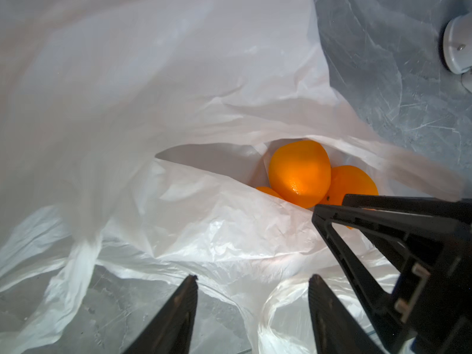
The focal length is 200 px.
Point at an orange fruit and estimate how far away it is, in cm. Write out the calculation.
Pixel: (299, 166)
Edge pixels: (271, 158), (330, 183)
Size in the image = √((330 − 271)² + (183 − 158)²) = 64 px
True size ≈ 7.3 cm
Distance = focal length × true size / size in the image = 200 × 7.3 / 64 = 22.8 cm
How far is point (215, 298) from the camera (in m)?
0.256
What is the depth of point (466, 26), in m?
0.312
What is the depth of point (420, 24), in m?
0.324
